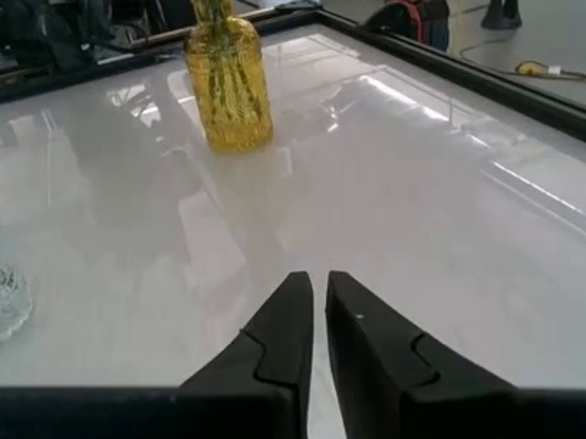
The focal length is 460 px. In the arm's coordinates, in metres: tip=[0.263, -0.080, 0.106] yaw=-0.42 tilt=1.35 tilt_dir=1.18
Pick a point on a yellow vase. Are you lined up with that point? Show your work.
Yellow vase: at (223, 45)
Where the gripper would land if lowered straight down: below the picture
Gap right in the picture ≈ -0.053 m
Gap up in the picture ≈ 0.305 m
Picture right, in the arm's axes = (cos(yaw), sin(yaw)) = (cos(-0.42), sin(-0.42)) = (0.913, -0.408)
Picture up, in the arm's axes = (-sin(yaw), cos(yaw)) = (0.408, 0.913)
Move = gap right × picture right + gap up × picture up = -0.053 × (0.913, -0.408) + 0.305 × (0.408, 0.913) = (0.076, 0.300) m
New position = tip + move = (0.263, -0.080) + (0.076, 0.300) = (0.339, 0.220) m
Distance to move = √(0.076² + 0.300²) = 0.309 m
Lined up (within 0.02 m)? 0.309 ≥ 0.02, so no
